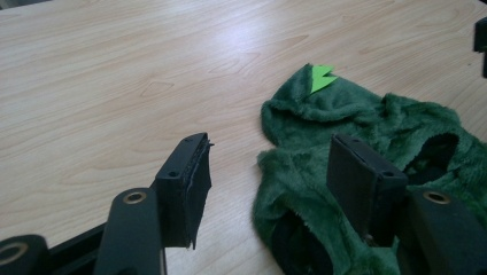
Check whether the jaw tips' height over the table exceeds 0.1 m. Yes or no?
no
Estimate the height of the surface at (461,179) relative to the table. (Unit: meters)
0.029 m
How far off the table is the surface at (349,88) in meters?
0.018 m
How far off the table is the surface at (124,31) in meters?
0.000 m
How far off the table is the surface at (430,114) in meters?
0.034 m
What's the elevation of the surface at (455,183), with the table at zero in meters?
0.026 m
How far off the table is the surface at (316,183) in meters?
0.017 m
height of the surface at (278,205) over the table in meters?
0.016 m
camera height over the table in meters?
0.176 m
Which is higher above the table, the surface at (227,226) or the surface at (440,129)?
the surface at (440,129)
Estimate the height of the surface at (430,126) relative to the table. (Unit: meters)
0.039 m
